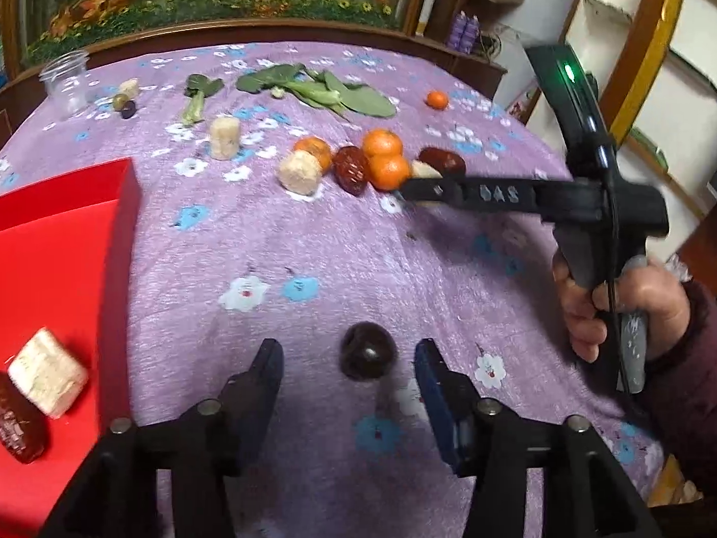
(1) What's the dark round fruit at (369, 347)'s width?
Solution: The width of the dark round fruit at (369, 347) is 2.7 cm.
(2) Tell me the distance between the dark round fruit at (369, 347) and the purple flowered cloth at (349, 495).
Solution: The Euclidean distance from the dark round fruit at (369, 347) to the purple flowered cloth at (349, 495) measures 6.9 cm.
